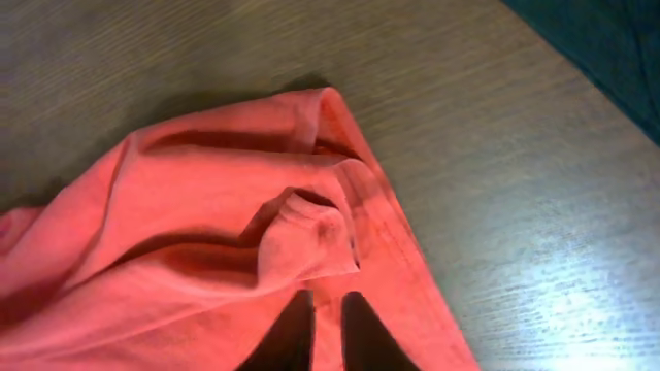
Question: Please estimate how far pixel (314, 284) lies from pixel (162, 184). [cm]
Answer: 11.4 cm

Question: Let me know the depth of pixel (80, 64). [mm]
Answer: 213 mm

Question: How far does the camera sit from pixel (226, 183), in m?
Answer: 0.197 m

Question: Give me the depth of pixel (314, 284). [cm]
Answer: 21.8 cm

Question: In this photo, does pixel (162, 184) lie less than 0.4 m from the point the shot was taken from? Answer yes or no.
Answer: Yes

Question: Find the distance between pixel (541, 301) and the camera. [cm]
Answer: 20.4 cm

